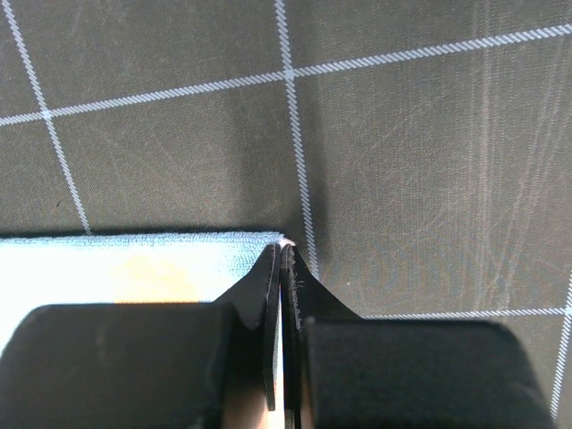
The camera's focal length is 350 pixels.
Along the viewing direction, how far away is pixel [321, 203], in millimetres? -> Roughly 143 millimetres
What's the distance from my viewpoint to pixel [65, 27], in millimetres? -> Roughly 133 millimetres
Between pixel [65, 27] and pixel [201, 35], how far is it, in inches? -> Roughly 2.1 inches
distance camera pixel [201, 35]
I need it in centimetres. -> Roughly 12.7 centimetres
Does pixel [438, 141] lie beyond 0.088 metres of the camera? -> Yes
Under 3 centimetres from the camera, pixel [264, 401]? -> No
